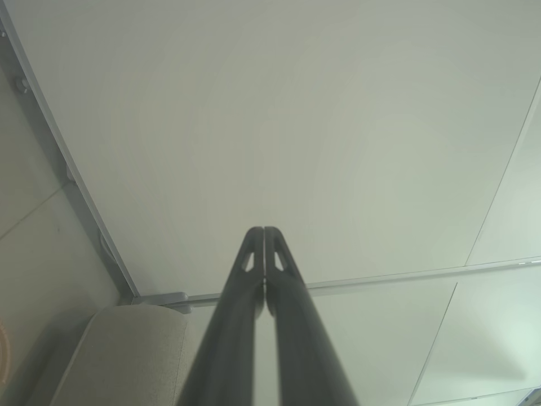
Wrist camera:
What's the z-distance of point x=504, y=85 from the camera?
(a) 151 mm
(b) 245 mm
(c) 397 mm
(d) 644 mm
(d) 644 mm
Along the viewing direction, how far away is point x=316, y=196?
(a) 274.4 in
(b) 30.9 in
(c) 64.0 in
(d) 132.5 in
(b) 30.9 in
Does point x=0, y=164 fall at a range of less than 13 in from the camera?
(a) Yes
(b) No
(b) No
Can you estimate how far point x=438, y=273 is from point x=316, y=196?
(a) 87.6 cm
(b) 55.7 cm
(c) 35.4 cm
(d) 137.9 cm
(b) 55.7 cm
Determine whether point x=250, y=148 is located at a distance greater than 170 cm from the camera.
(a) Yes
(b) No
(b) No
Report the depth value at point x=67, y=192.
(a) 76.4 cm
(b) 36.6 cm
(a) 76.4 cm
